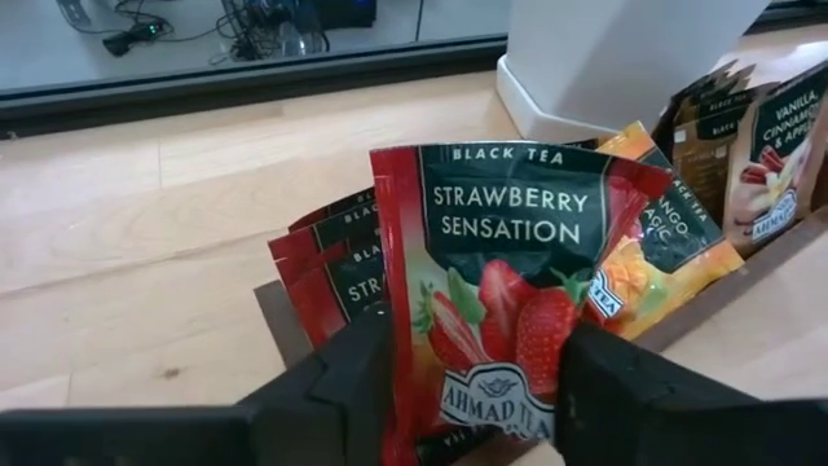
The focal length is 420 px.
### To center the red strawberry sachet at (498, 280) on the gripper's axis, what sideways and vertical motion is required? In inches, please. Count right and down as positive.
0.2, -0.7

